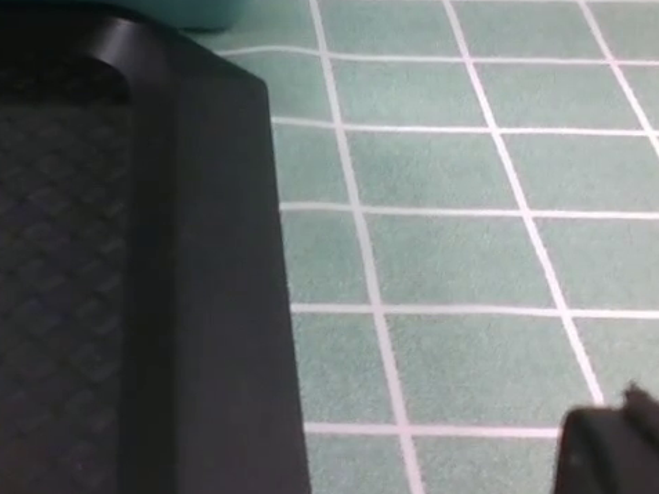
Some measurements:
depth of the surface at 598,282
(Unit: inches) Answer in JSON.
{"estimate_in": 13.5}
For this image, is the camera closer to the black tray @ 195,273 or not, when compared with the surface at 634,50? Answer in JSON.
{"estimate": true}
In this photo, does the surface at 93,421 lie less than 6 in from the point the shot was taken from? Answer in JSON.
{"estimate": false}
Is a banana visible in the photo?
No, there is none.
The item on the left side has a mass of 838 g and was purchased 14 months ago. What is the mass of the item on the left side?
The item on the left side has a mass of 838 g.
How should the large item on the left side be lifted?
It should be grasped firmly by its raised rim and kept level while being lifted.
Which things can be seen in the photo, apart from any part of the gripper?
A black tray with a textured base, a green surface with a pale grid pattern, and part of a teal object are in view.
